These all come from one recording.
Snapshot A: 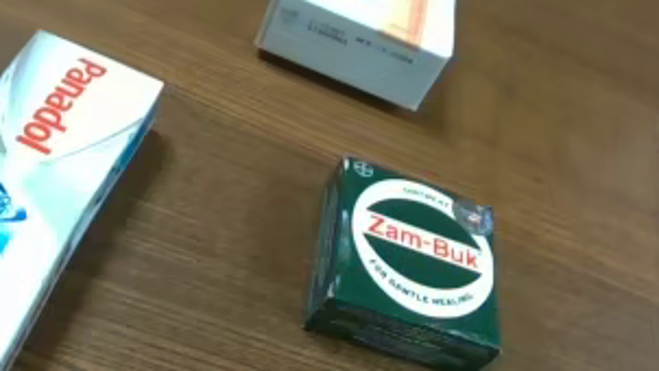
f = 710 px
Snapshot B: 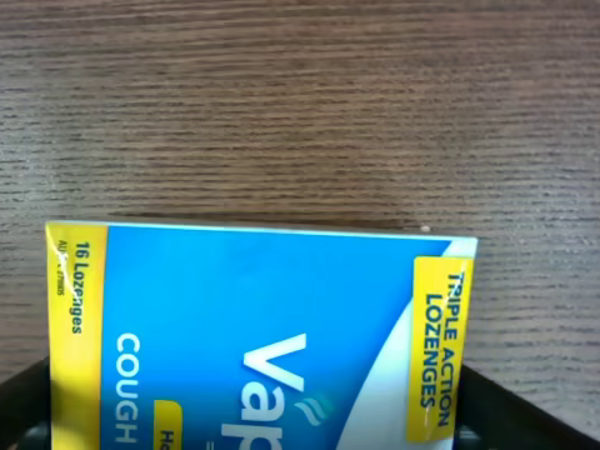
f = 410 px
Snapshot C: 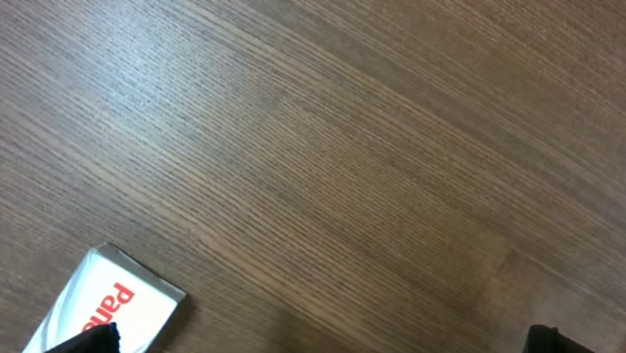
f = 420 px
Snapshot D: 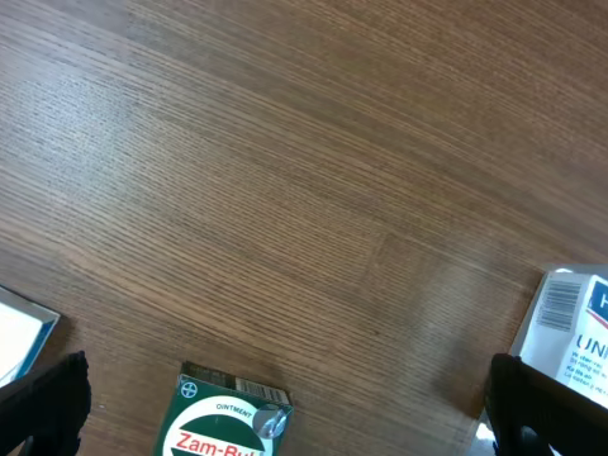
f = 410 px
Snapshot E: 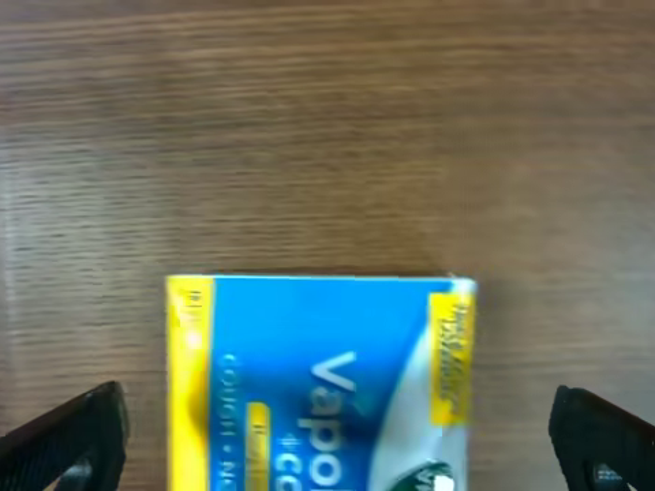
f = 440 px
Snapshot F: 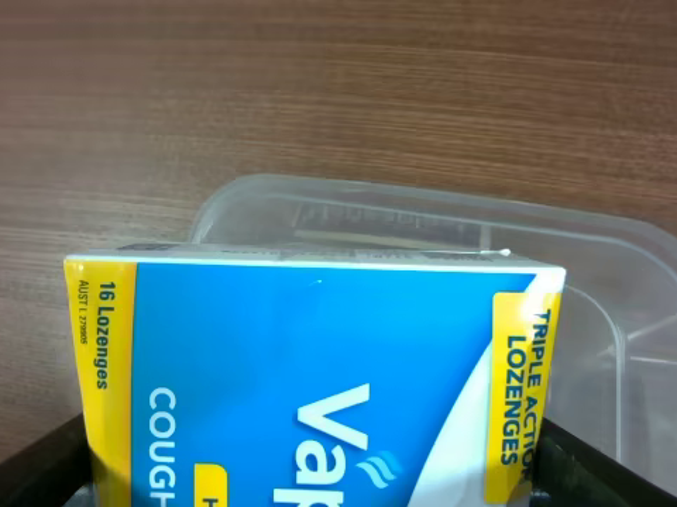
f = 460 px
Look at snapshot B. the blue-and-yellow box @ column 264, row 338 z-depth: 7 centimeters
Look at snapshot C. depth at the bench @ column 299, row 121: 24 centimeters
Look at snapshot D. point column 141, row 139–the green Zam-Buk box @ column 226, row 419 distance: 16 centimeters
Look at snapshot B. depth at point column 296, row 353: 7 centimeters
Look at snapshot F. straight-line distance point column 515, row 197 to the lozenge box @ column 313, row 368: 19 centimeters
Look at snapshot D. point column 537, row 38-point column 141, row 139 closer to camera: Point column 141, row 139
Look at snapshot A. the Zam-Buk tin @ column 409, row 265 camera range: 24 centimeters
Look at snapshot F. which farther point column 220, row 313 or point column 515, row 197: Point column 515, row 197
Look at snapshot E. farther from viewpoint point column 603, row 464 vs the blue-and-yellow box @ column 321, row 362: The blue-and-yellow box @ column 321, row 362
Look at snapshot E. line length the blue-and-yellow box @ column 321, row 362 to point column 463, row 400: 4 centimeters
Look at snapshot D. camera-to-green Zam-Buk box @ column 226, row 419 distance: 21 centimeters
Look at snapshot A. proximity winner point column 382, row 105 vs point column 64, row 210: Point column 64, row 210
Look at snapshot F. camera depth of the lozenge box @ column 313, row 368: 7 centimeters
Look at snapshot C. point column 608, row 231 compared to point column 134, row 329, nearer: Point column 134, row 329
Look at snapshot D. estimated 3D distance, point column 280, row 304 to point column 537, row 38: 24 centimeters
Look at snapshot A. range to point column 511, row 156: 34 centimeters
